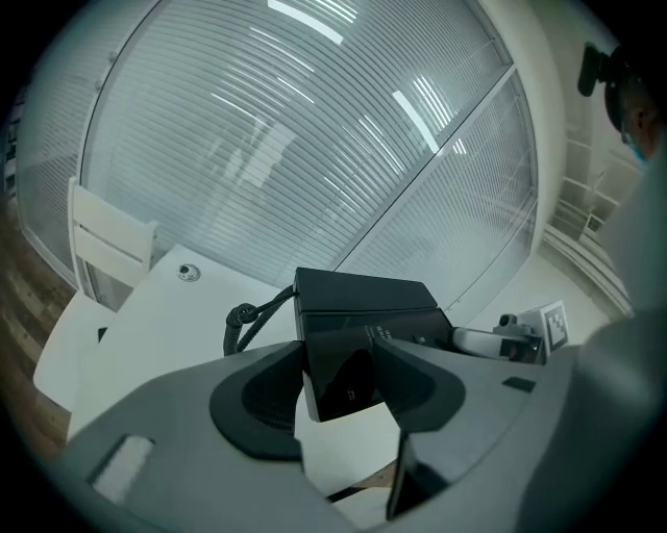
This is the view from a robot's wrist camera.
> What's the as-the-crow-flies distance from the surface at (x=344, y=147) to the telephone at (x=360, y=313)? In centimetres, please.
46.5 centimetres
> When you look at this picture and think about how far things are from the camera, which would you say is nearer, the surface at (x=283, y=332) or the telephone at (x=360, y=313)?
the telephone at (x=360, y=313)
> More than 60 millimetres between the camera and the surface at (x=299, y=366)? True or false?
true
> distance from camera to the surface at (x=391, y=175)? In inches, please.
18.2 inches
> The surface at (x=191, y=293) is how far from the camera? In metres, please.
0.316 metres
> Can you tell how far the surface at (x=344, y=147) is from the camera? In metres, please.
0.386 metres
